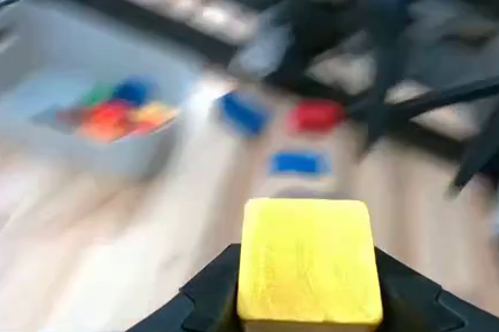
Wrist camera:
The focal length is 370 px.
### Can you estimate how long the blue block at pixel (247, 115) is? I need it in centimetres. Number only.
6.7

